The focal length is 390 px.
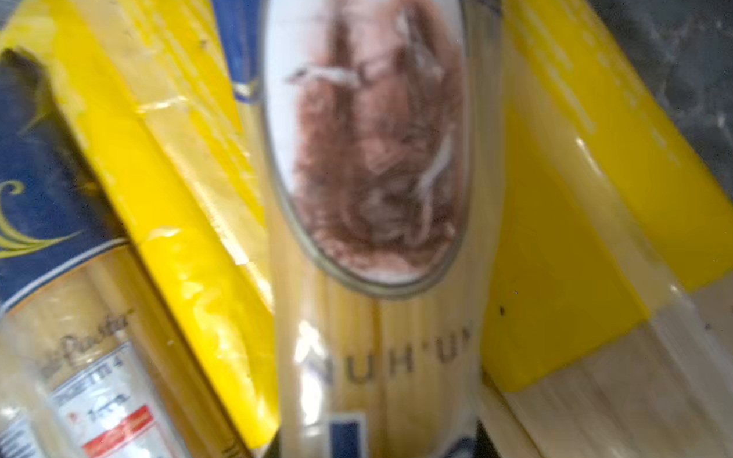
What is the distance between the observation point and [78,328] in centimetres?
11.0

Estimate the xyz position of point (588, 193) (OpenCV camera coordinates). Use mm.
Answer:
(56, -9, 95)

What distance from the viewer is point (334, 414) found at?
0.188 ft

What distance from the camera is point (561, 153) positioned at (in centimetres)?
9.4

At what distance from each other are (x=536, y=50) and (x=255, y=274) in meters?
0.092

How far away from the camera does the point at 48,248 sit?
0.109 metres

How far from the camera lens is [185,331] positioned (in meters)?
0.116

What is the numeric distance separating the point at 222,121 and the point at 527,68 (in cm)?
8.2

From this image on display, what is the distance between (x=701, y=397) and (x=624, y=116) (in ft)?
0.225

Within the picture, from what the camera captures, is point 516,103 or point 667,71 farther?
point 667,71

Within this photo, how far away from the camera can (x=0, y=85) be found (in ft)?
0.367

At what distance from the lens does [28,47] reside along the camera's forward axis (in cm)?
11.1

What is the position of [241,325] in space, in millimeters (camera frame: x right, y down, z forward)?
(-34, 24, 113)

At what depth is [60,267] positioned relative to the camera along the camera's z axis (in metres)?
0.109

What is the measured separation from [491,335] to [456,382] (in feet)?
0.167

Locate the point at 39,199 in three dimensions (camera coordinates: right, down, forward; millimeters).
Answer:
(-88, -8, 109)

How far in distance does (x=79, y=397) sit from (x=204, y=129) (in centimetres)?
7.3

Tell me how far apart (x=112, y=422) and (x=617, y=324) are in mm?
132

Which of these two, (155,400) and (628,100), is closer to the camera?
(628,100)

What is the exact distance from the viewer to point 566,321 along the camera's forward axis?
10.2cm
